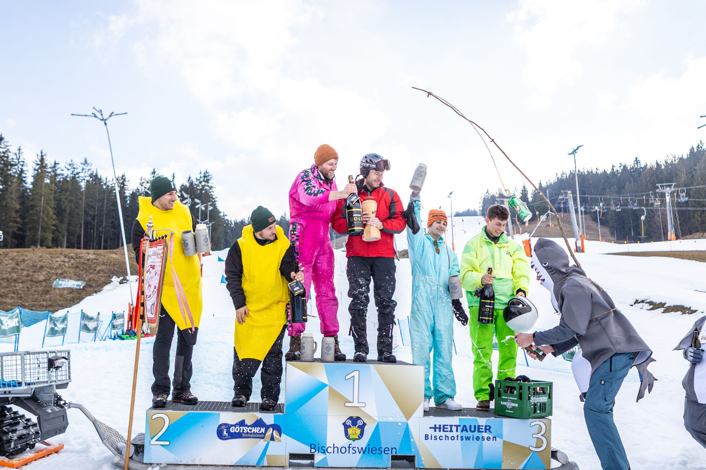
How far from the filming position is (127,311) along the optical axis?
57.4ft

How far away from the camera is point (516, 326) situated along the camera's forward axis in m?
4.24

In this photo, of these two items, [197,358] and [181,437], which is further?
[197,358]

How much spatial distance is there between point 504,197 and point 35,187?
178ft

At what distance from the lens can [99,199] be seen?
60.3 metres

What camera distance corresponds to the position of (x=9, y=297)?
2993 centimetres

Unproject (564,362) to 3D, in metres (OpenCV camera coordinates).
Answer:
(4.80, 2.94, 11.27)

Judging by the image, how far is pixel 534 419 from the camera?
4.08 metres

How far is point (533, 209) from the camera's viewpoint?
209 feet

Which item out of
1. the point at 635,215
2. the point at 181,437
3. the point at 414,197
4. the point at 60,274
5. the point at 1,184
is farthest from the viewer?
the point at 635,215

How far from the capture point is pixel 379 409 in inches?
154

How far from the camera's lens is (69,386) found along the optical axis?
759 cm

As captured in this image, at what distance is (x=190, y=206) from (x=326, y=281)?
162 feet

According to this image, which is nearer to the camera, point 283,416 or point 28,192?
point 283,416

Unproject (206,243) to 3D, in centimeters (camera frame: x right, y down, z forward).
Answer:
(-137, 8, 445)

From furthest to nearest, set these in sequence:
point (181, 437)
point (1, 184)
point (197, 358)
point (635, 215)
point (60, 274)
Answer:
1. point (635, 215)
2. point (1, 184)
3. point (60, 274)
4. point (197, 358)
5. point (181, 437)

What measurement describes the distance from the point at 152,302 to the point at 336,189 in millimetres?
1892

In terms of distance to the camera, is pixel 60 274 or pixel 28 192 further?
pixel 28 192

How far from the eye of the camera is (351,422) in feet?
12.8

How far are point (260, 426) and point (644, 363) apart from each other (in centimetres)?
309

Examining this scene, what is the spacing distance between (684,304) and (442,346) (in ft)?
45.3

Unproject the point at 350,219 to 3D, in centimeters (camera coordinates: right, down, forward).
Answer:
(-3, -13, 418)

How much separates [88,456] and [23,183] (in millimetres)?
55460
